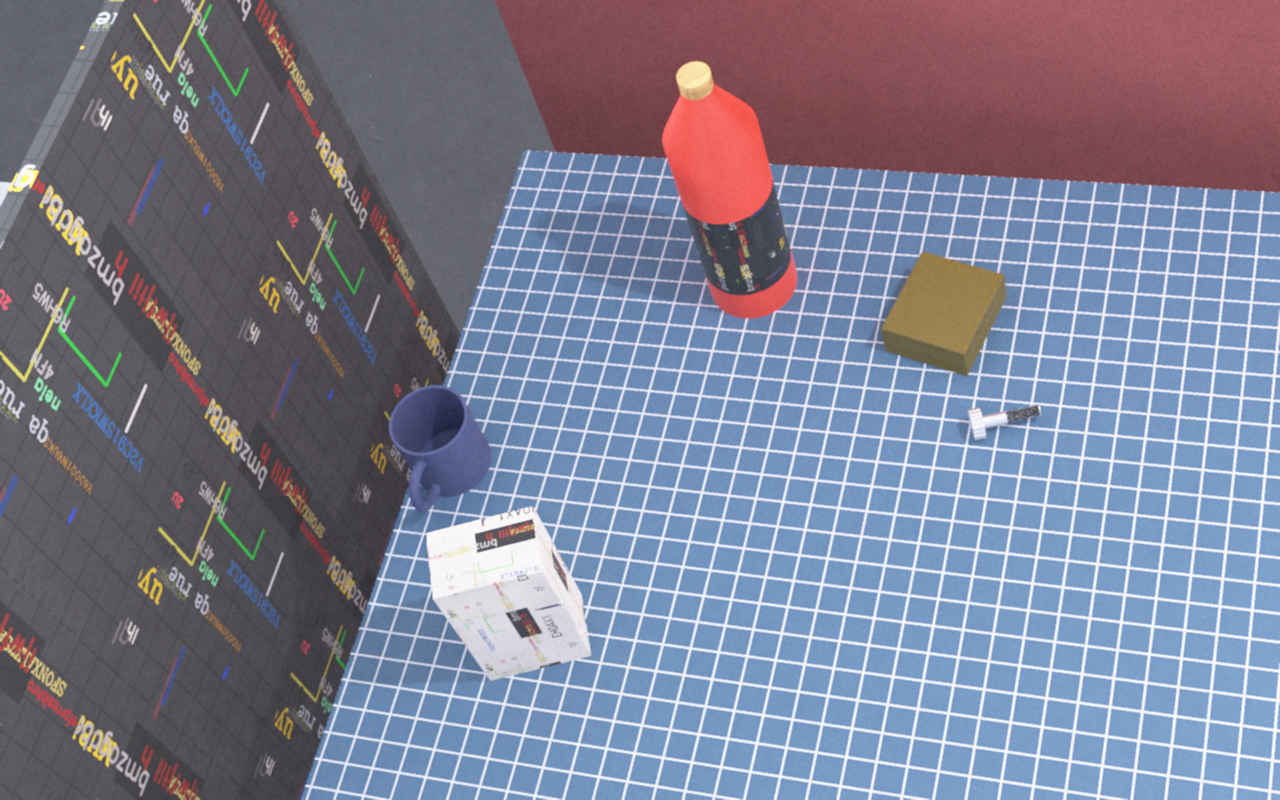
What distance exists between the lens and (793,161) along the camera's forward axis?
6.822 feet

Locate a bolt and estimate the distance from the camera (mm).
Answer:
(998, 418), 1724 mm

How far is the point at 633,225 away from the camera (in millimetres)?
1964

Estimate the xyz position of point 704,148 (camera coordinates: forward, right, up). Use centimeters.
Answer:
(166.6, 5.7, 22.2)

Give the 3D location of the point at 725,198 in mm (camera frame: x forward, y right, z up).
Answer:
(1709, 77, 183)

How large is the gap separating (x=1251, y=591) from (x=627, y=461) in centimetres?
58.0

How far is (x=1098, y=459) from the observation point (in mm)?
1701

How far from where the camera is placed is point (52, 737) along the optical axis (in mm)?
1689

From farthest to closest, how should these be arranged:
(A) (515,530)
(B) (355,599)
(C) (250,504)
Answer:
(B) (355,599) > (C) (250,504) > (A) (515,530)

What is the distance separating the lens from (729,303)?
1856 mm

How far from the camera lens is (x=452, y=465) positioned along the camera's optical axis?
179.1 cm

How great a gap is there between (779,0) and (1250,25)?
1.461ft

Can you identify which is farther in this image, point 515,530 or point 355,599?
point 355,599

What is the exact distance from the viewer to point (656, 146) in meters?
2.117

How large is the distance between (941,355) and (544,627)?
453 millimetres

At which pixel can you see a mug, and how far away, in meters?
(432,430), 1.863 meters

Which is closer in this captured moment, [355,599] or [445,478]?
[445,478]

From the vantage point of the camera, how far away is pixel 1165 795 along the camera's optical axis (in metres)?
1.527

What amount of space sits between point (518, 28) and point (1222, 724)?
1.003m
